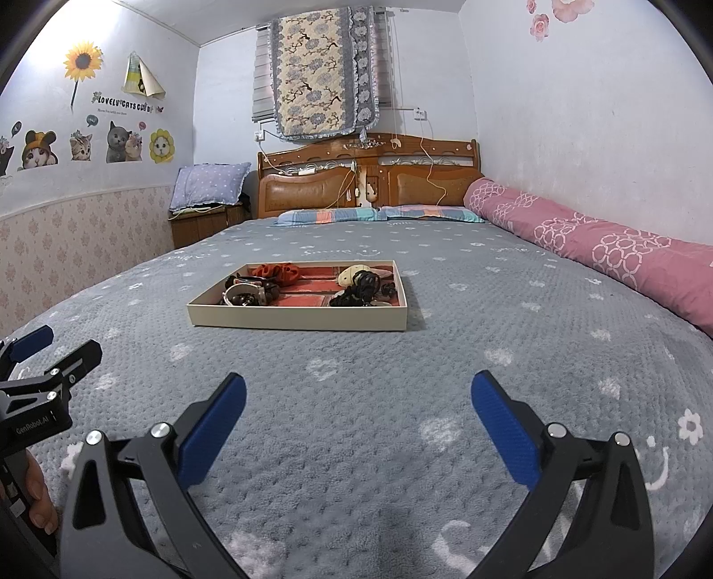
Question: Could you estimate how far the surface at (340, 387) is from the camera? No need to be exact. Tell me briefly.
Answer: Close to 26 centimeters.

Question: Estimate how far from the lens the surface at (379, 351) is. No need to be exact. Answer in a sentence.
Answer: It's about 31 centimeters away.

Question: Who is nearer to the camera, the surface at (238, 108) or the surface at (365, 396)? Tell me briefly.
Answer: Should be the surface at (365, 396).

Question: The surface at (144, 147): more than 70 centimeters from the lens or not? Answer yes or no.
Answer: yes

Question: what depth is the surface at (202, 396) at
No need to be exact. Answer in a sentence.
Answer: It's 23 centimeters away.

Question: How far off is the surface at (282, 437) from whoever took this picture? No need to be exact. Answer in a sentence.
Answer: It's 19 centimeters away.

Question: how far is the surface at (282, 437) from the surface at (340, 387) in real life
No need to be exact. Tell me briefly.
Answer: roughly 8 centimeters

